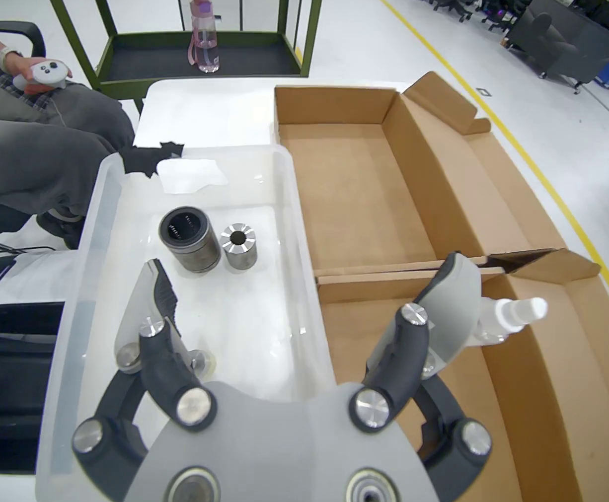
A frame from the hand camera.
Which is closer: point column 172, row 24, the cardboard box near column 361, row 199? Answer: Between point column 172, row 24 and the cardboard box near column 361, row 199, the one that comes first in depth is the cardboard box near column 361, row 199.
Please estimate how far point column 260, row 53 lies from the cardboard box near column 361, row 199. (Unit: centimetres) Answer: The segment joining point column 260, row 53 and the cardboard box near column 361, row 199 has a length of 89.3 cm.
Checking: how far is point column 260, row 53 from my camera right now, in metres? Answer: The camera is separated from point column 260, row 53 by 0.869 m.
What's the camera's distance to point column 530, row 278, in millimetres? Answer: Point column 530, row 278 appears at a camera distance of 285 mm.
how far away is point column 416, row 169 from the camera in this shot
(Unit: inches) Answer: The camera is separated from point column 416, row 169 by 14.5 in.
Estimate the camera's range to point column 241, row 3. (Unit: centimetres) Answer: The estimated depth of point column 241, row 3 from the camera is 130.5 cm.
